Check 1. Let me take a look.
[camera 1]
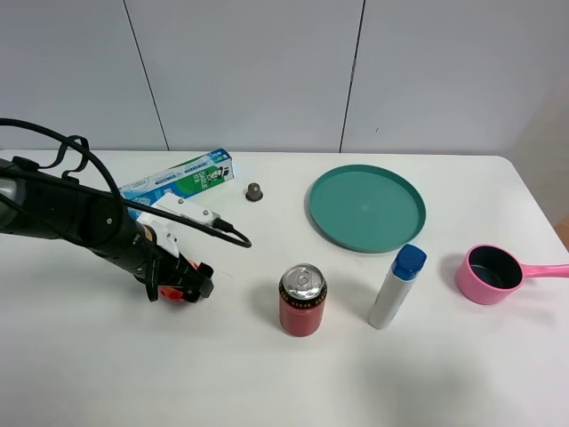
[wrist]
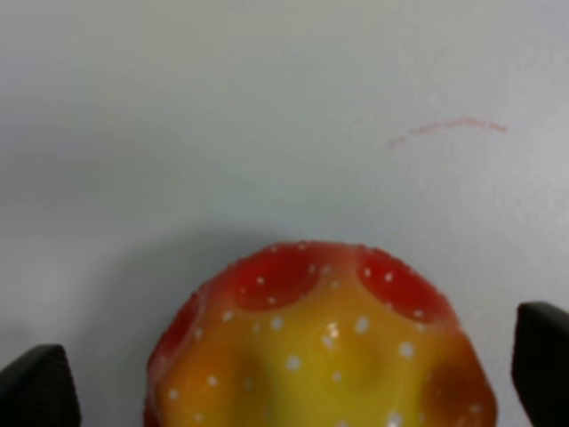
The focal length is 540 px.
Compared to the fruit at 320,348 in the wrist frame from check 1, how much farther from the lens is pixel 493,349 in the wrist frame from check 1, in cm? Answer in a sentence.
I'd say 6.0 cm.

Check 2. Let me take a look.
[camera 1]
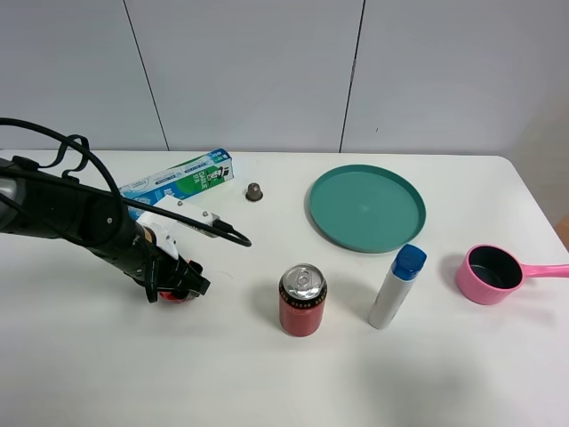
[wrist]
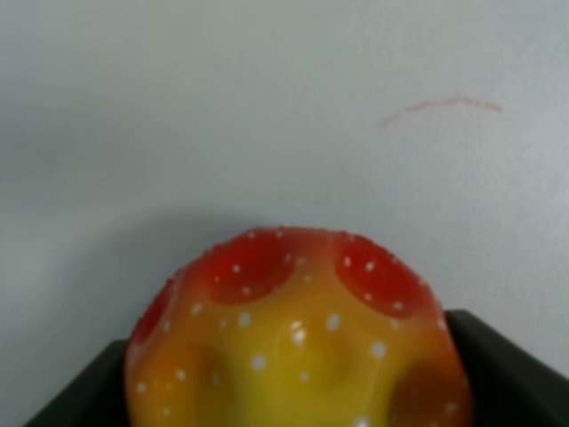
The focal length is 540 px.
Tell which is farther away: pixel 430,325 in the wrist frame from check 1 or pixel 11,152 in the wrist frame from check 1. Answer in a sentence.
Pixel 11,152 in the wrist frame from check 1 is the more distant one.

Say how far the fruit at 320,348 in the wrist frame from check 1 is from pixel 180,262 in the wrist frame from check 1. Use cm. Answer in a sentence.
It's about 6.6 cm.

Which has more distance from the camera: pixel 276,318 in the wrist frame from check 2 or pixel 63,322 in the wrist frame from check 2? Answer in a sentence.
Pixel 63,322 in the wrist frame from check 2 is further away.

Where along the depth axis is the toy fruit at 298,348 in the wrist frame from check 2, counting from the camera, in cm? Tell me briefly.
Somewhere near 7.6 cm.

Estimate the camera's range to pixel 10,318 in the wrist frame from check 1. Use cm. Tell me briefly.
Estimated at 13.5 cm.

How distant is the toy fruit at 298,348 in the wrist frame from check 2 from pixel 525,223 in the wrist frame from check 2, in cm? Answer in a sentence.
I get 8.4 cm.

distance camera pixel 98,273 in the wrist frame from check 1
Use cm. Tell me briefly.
Roughly 13.5 cm.

